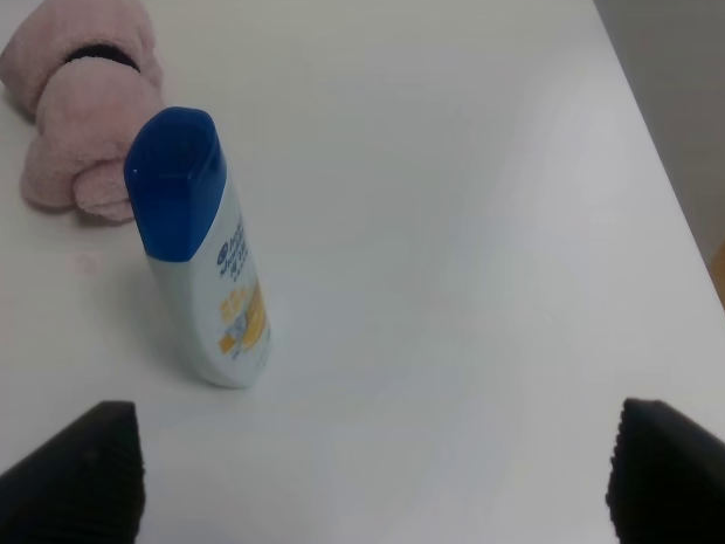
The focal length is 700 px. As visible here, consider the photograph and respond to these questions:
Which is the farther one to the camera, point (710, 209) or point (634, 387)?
point (710, 209)

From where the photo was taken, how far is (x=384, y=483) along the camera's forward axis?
36.2cm

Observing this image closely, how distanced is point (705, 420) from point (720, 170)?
89.3cm

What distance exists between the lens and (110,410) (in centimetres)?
11.1

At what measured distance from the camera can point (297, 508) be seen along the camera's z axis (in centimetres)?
35.5

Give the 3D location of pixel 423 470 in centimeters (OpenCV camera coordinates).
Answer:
(3.2, 10.3, 36.5)

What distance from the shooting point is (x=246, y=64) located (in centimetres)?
55.9

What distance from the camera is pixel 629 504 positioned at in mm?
124

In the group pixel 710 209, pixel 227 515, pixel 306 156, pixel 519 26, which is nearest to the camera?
pixel 227 515

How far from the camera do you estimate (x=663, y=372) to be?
1.298 ft

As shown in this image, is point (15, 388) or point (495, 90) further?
point (495, 90)

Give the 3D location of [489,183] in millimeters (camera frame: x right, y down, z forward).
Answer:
(86, -61, 481)

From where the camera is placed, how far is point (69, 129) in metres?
0.42

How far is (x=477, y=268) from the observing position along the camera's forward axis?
0.44 metres

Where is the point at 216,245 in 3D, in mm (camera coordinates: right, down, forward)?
(-62, -11, 301)

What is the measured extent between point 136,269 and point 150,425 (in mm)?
108

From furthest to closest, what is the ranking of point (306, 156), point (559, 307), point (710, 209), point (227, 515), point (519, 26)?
point (710, 209) → point (519, 26) → point (306, 156) → point (559, 307) → point (227, 515)

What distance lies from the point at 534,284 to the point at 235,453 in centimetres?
20.2

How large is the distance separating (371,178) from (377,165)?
0.041ft

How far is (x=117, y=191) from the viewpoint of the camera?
17.02 inches

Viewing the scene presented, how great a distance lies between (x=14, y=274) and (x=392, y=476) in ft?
0.88

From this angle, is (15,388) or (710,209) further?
(710,209)

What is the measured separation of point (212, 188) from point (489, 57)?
34.3 cm
